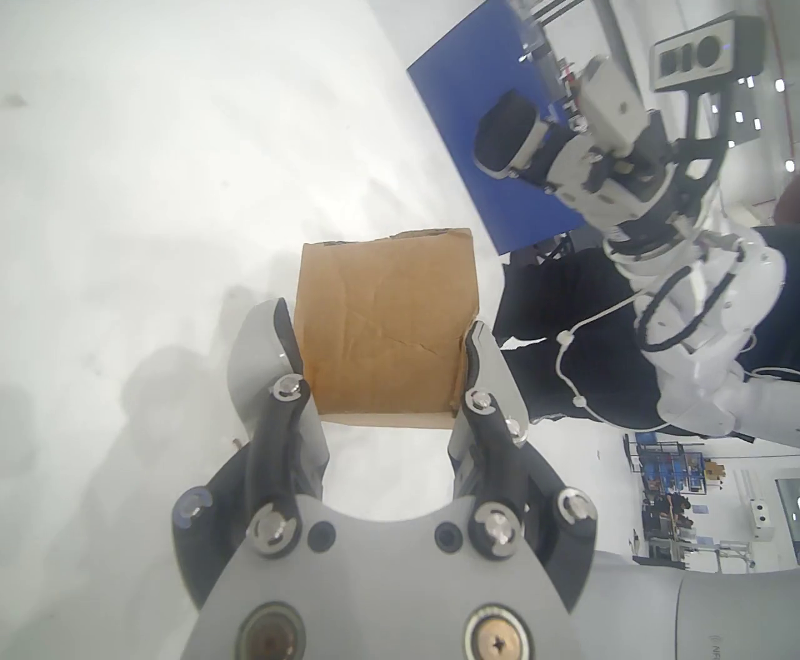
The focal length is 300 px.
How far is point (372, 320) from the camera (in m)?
0.13
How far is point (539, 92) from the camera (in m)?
0.47
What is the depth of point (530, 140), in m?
0.23
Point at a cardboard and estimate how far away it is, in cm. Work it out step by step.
Pixel: (384, 315)
Opposite edges: (295, 328), (469, 328)
Size in the image = 469 - 295 = 174 px
True size: about 7.3 cm
Distance from the camera = focal length * true size / size in the image = 300 * 7.3 / 174 = 12.6 cm
